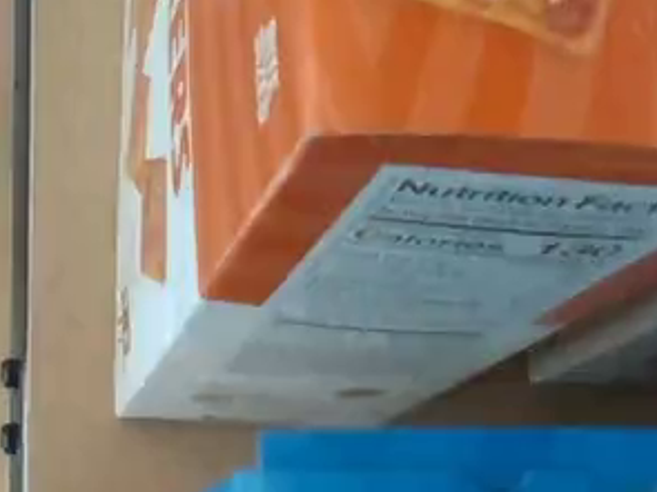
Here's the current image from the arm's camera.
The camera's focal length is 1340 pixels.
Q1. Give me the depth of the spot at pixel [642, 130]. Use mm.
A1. 168mm

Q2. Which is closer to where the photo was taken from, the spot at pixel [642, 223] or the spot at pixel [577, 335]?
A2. the spot at pixel [642, 223]

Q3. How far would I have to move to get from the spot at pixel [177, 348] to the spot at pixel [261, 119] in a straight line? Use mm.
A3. 95mm

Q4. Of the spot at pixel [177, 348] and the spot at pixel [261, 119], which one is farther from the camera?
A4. the spot at pixel [177, 348]

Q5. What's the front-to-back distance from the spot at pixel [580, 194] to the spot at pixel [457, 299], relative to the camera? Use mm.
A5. 48mm

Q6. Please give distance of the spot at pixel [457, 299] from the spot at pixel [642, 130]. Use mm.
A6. 67mm

